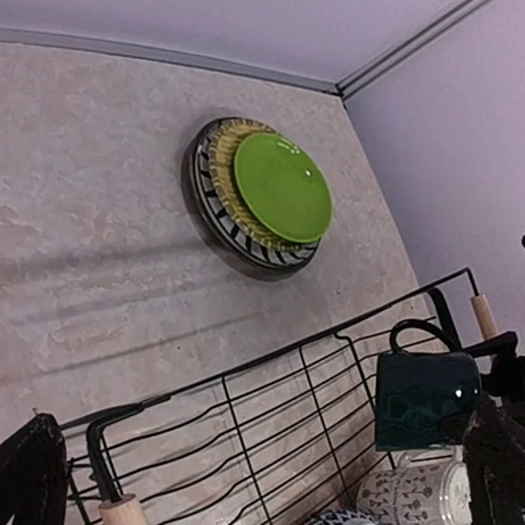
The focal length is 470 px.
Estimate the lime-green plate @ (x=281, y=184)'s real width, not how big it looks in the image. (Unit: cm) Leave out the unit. 15.1
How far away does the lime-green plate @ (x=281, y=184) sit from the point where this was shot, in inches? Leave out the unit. 22.5
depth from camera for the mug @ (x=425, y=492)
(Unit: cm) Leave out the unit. 40.1
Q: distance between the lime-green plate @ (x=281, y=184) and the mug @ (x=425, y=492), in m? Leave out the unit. 0.392
